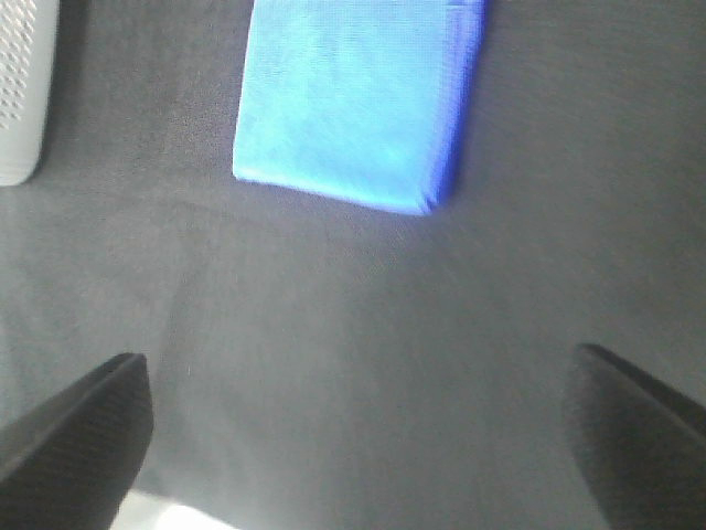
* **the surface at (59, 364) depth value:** 54 centimeters
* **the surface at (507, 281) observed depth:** 33 centimeters
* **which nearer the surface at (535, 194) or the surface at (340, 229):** the surface at (535, 194)
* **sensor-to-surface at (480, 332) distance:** 34 centimeters
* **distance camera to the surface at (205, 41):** 45 centimeters
